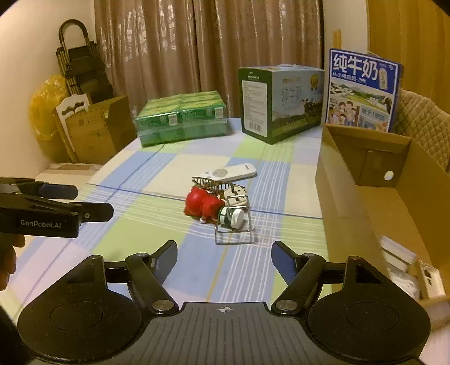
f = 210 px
> Can you confirm whether the red figurine at 205,205 is wider than 9 centimeters?
No
> Toward which side of the frame must the cardboard box at 399,203 be moved to get to the white remote at 246,170? Say left or right.
Left
> For the cardboard box at 399,203, the stationary target, which direction must the red figurine at 205,205 be moved horizontally in the image?
Right
